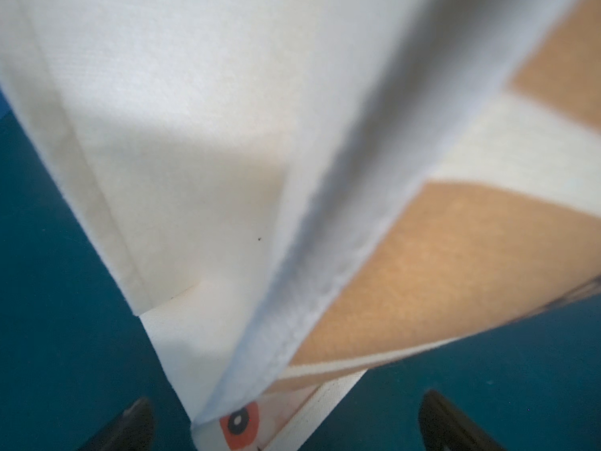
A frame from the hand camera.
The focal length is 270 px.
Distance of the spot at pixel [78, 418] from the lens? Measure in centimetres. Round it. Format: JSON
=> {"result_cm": 12}
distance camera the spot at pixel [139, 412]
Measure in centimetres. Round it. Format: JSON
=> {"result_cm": 7}
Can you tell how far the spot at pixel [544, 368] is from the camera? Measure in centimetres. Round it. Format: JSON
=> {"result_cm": 18}
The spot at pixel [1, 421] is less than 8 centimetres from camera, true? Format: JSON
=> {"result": false}
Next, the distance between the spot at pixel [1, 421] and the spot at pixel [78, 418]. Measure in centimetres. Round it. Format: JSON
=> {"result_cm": 3}
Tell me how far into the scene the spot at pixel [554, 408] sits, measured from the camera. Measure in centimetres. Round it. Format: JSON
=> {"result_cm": 17}
